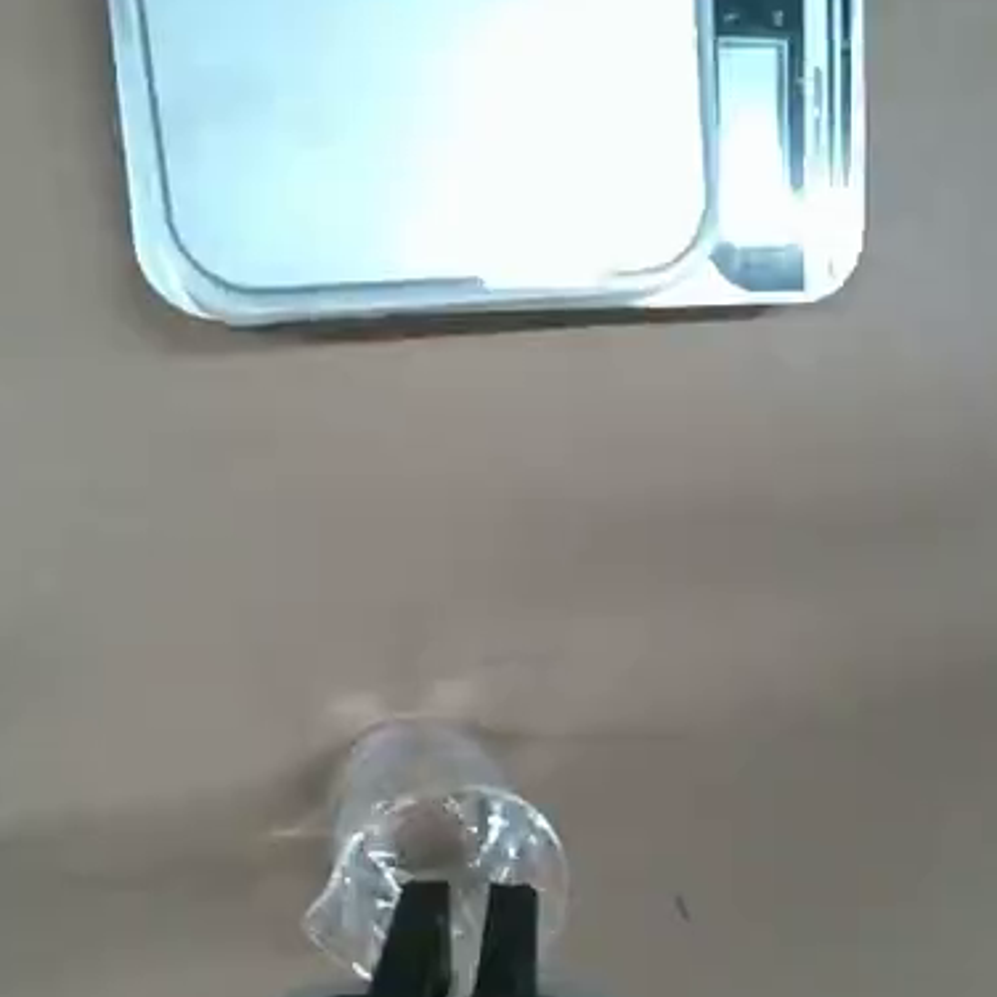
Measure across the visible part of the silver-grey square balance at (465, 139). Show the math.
Physical span ≈ 20.1 cm
Edges: (123, 139), (863, 139)
Span in pixels = 863 - 123 = 740 px
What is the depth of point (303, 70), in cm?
24.7
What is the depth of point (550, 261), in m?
0.266
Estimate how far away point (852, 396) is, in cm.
33.0
